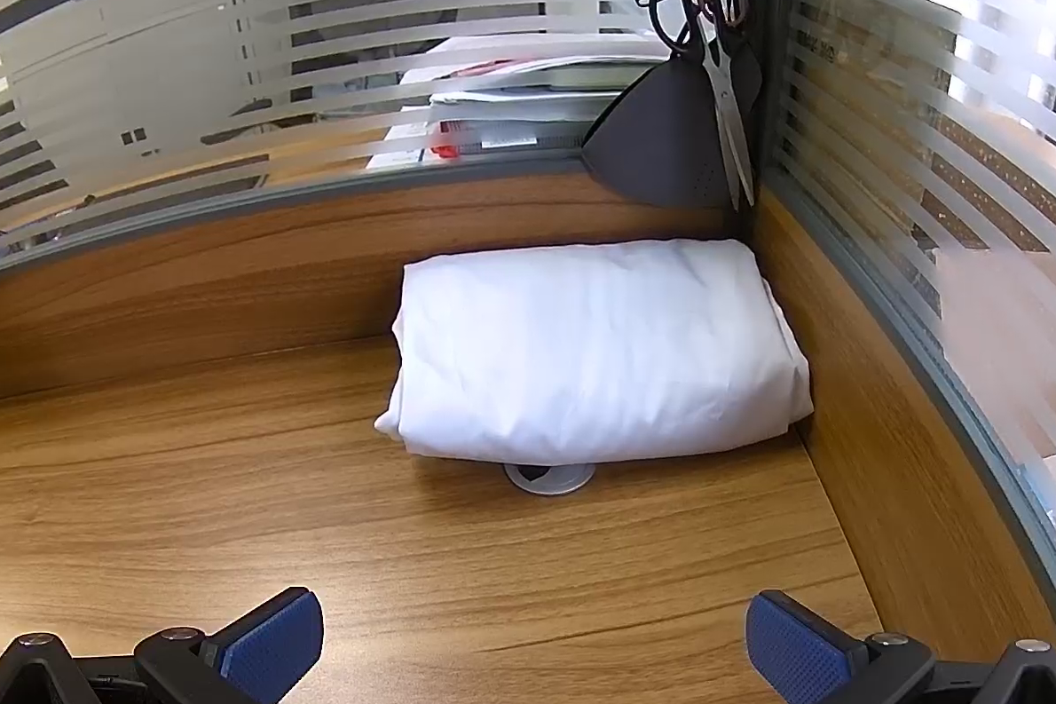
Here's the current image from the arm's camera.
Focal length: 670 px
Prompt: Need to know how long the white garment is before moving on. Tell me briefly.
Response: Approximately 9.2 inches.

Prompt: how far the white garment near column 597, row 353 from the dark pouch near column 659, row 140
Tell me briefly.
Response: The distance is about 6.0 inches.

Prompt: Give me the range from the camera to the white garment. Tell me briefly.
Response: About 15.1 inches from the camera.

